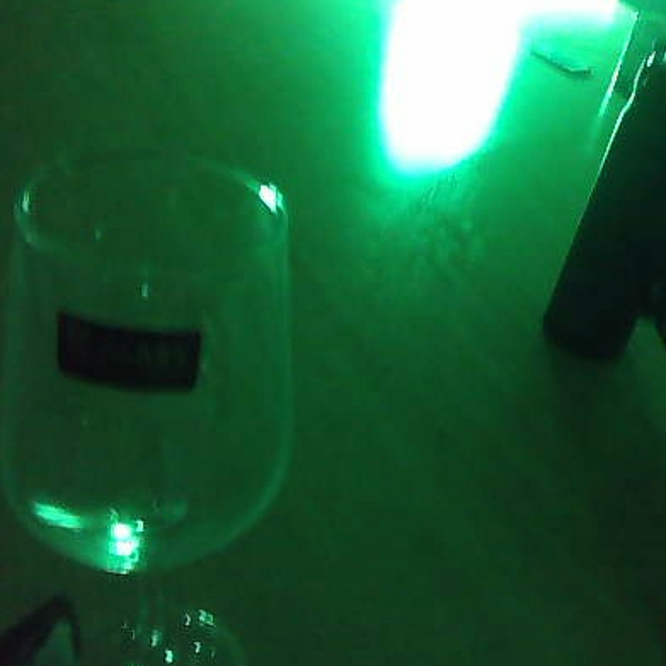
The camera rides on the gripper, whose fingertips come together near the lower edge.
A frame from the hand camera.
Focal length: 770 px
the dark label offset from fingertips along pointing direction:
8 centimeters
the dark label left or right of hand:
left
